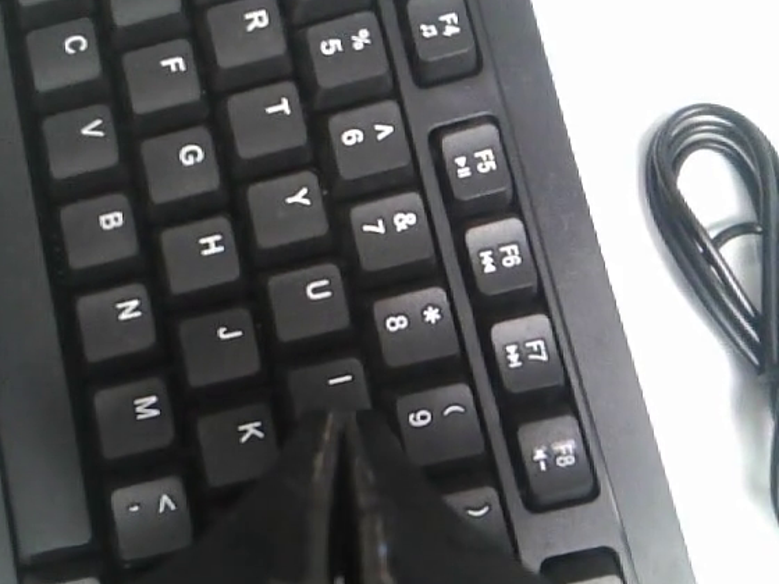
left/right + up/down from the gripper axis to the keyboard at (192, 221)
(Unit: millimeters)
It's 29 millimeters to the left and 41 millimeters up in the gripper's frame.
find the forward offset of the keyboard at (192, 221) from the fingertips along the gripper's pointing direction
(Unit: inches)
Estimated 1.3 inches.
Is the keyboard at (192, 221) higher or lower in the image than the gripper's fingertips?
The keyboard at (192, 221) is higher in the image.
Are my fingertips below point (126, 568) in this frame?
No.
